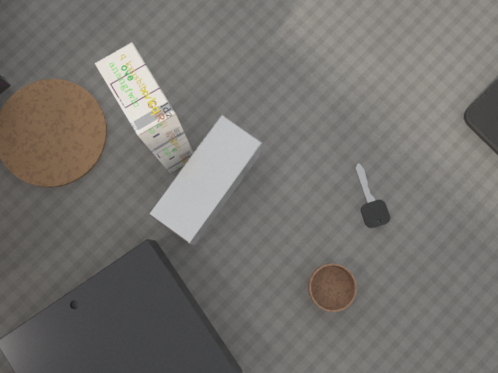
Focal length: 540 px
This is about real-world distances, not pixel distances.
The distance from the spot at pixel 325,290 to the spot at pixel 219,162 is 13.5 cm.
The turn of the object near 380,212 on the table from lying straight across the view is 72°.
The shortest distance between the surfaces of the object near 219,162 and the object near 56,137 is 6.9 cm.
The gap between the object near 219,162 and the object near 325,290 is 8.9 cm.
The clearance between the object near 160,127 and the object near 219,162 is 0.5 cm.
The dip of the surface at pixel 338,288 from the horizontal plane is 0°.
